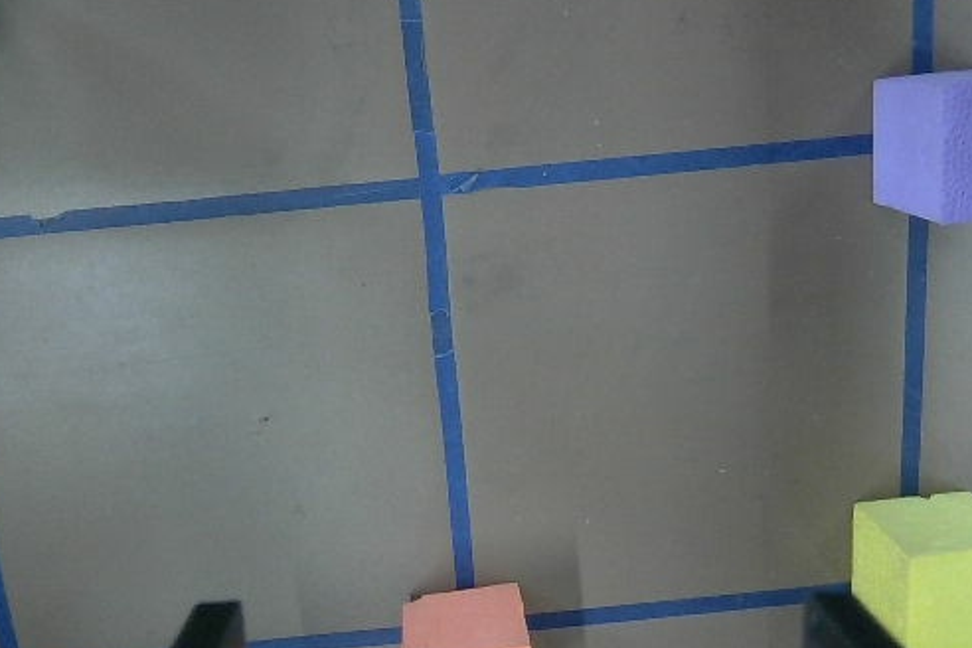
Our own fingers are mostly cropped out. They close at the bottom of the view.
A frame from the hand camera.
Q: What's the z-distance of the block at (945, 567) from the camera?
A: 42.3 cm
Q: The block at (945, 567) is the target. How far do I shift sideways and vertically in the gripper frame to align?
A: 21.6 cm right / 10.1 cm down
